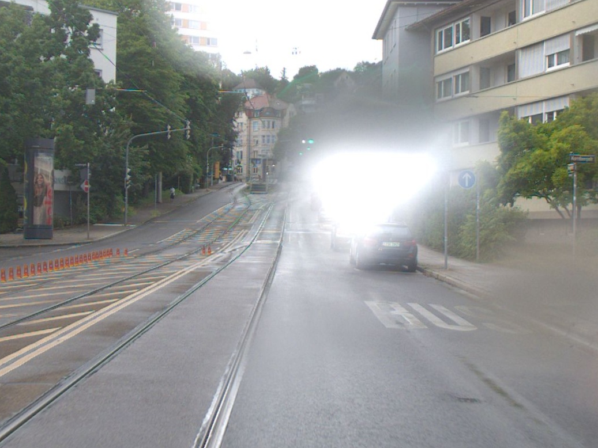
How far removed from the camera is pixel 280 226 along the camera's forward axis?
188ft

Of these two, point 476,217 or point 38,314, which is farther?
point 476,217

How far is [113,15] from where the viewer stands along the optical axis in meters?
66.0

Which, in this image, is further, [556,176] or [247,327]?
[556,176]

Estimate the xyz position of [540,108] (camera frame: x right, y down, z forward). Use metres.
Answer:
(11.79, -5.39, 45.70)

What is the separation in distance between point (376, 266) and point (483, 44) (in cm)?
2632

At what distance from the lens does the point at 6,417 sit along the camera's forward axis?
684cm

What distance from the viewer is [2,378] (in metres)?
8.43

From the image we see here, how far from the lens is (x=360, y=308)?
15.2m

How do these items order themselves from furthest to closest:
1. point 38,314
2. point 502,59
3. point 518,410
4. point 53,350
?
point 502,59, point 38,314, point 53,350, point 518,410

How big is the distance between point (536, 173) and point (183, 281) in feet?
63.8

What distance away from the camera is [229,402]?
25.1 feet

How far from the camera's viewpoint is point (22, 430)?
661 centimetres

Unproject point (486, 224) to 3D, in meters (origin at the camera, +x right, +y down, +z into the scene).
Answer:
(6.34, 0.00, 31.71)

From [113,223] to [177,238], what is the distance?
1475 cm

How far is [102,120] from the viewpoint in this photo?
2249 inches

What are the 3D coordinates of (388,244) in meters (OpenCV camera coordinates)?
(2.64, 0.56, 27.39)

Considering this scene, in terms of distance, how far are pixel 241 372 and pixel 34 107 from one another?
41094 millimetres

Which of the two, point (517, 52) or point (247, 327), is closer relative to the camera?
point (247, 327)

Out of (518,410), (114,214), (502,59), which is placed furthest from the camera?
(114,214)

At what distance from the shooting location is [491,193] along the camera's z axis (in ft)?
122

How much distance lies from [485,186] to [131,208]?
3840 cm

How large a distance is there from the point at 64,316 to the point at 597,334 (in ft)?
24.4
